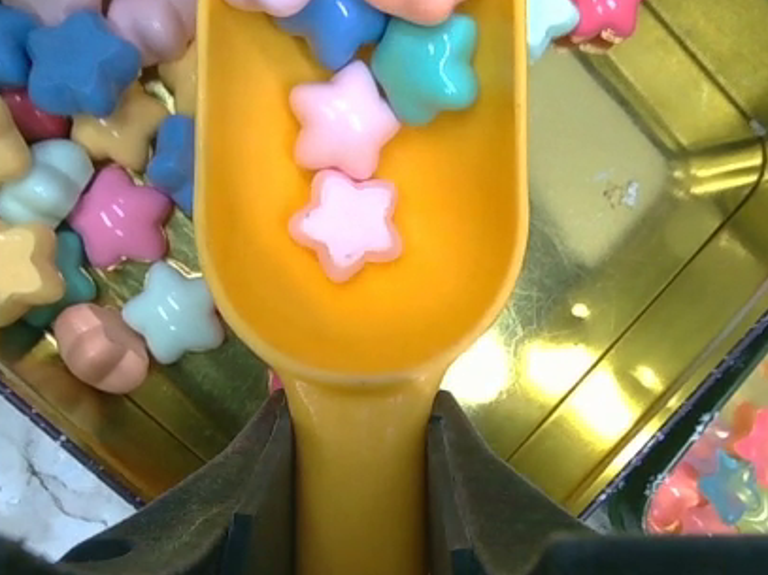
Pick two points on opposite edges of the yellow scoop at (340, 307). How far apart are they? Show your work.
Physical span ≈ 4.8 cm
Edges: (219, 307), (500, 307)
Span in the image = 500 - 219 = 281 px
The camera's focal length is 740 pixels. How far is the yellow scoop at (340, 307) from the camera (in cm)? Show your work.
Depth = focal length × physical span / span in the image = 740 × 4.8 / 281 = 12.6 cm
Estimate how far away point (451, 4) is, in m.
0.133
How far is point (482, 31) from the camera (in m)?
0.136
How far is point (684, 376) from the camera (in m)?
0.165
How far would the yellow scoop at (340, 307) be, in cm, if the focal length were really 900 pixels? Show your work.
Depth = focal length × physical span / span in the image = 900 × 4.8 / 281 = 15.4 cm
